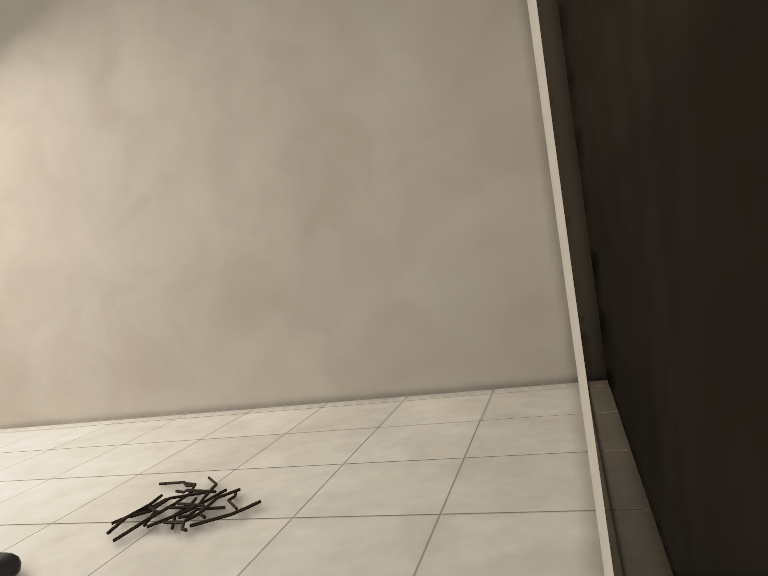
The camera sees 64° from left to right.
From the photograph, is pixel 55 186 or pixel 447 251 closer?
pixel 447 251

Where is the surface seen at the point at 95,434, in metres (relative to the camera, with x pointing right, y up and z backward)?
(-1.208, -0.614, -2.570)

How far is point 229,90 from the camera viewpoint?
8.292 feet

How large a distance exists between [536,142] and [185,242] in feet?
4.939

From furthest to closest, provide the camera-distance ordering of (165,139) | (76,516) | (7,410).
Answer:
1. (7,410)
2. (165,139)
3. (76,516)

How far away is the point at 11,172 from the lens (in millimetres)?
2865

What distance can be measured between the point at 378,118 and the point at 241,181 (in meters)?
0.634

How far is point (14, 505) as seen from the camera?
1.768m

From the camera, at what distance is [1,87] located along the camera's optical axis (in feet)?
9.321

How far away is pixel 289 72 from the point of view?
8.037 ft

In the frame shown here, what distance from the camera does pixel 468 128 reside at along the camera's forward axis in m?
2.276

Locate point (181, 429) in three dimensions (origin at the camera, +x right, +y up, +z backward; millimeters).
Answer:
(-801, -560, -2427)

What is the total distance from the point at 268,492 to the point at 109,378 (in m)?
1.574

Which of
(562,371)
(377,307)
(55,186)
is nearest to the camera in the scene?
(562,371)

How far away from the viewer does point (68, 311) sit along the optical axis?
284.1cm

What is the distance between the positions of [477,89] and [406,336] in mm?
967

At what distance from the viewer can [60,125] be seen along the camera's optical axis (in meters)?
2.769

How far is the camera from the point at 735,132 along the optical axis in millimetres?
339

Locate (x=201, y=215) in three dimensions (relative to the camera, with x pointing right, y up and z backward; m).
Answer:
(-0.776, 0.308, -2.610)

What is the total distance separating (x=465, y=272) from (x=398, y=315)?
0.314m

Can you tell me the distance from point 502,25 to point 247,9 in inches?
40.51
